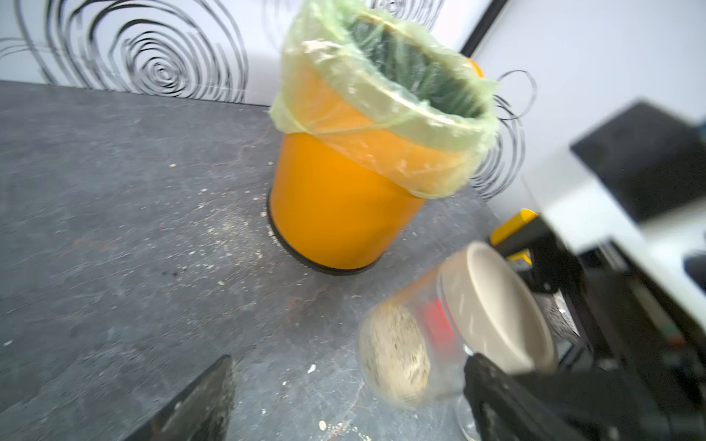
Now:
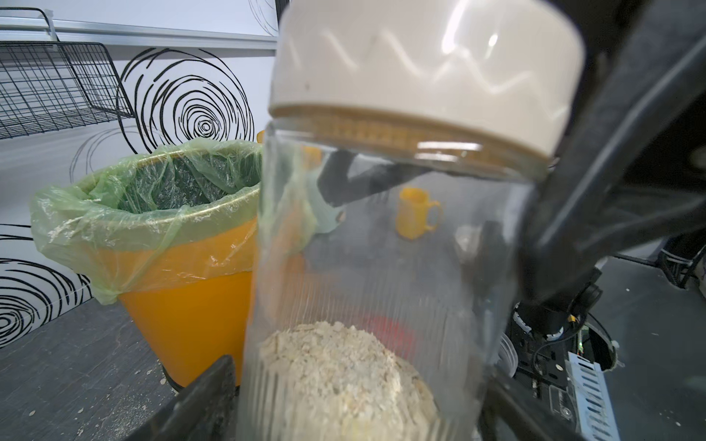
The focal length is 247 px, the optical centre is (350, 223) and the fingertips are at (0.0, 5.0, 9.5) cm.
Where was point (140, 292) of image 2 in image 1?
[321, 143]
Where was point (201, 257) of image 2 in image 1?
[398, 155]
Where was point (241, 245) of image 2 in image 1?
[433, 169]
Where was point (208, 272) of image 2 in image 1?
[388, 171]
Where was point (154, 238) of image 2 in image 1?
[386, 113]
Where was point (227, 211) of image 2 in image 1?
[451, 131]
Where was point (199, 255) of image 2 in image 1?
[398, 153]
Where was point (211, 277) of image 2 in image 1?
[384, 176]
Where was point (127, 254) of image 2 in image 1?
[349, 108]
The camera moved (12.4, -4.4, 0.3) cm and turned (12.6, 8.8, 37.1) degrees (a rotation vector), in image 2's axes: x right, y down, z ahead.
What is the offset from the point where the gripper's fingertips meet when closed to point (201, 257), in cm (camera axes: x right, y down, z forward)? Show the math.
Same point in image 1: (398, 155)
Lens distortion: small
With the camera's turn undone = (398, 155) rotated by (-12.6, -8.8, -37.1) degrees = (329, 205)
Parallax in x = 329 - 201 = 128 px
Pixels from centre = 329 - 350 = -21 px
Depth = (focal length · move right - pixels from centre · move ahead) / parallax = (247 · 12.4 - (-21) · 0.3) / 128 = (3062.8 - (-6.3)) / 128 = 3069.1 / 128 = 24.0 cm
Right of the camera ≈ -14.5 cm
Down from the camera ≈ 3.1 cm
Offset = (right, down, depth) - fingertips = (-14.5, 3.1, 24.0) - (0.0, 5.0, 9.5) = (-14.5, -1.9, 14.5) cm
Between the fingers? no
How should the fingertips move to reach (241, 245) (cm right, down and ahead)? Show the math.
Same point in image 1: (433, 169)
Lens distortion: small
With the camera's turn undone = (433, 169) rotated by (-12.6, -8.8, -37.1) degrees = (363, 197)
Parallax in x = 363 - 241 = 122 px
Pixels from centre = 363 - 350 = 13 px
Depth = (focal length · move right - pixels from centre · move ahead) / parallax = (247 · 12.4 - 13 · 0.3) / 122 = (3062.8 - 3.9) / 122 = 3058.9 / 122 = 25.1 cm
Right of the camera = (x - centre x) · depth / focal length = (241 - 350) · 25.1 / 247 = -11.1 cm
Down from the camera = (y - centre y) · depth / focal length = (245 - 223) · 25.1 / 247 = 2.2 cm
Offset = (right, down, depth) - fingertips = (-11.1, 2.2, 25.1) - (0.0, 5.0, 9.5) = (-11.1, -2.8, 15.6) cm
Between the fingers? no
